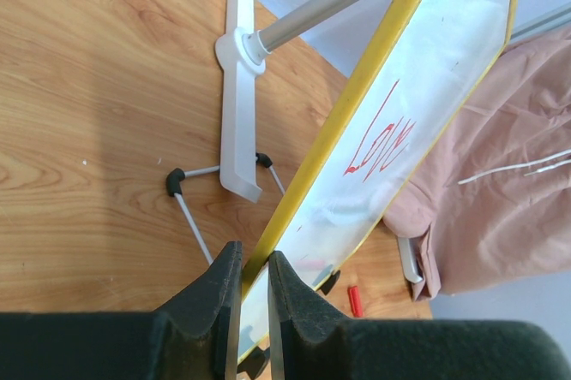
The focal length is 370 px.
### For a grab at the centre of this view, which way should the robot correct to get the whiteboard at (441, 38), right or left?
1) left 2) right
2

### If someone blew on the whiteboard at (441, 38) from the side facing away from the middle of the photo, which way would it drift in the image, right or left?
1) right 2) left
2

